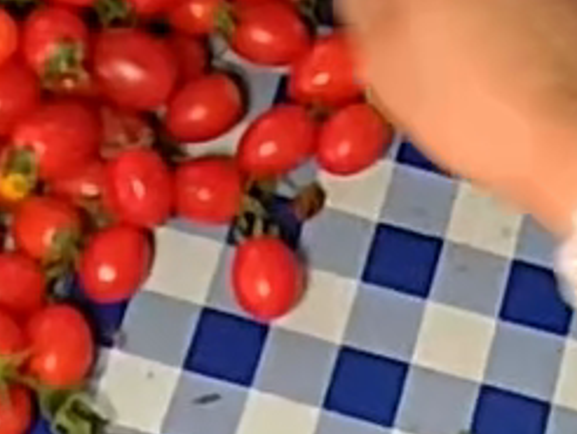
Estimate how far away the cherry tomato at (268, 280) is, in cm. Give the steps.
Edges: (267, 235), (267, 323)
True span ~ 3.0 cm
Span in the image = 323 - 235 = 88 px
Focal length ~ 1530 px
Distance = focal length * true span / span in the image = 1530 * 3.0 / 88 = 52.2 cm
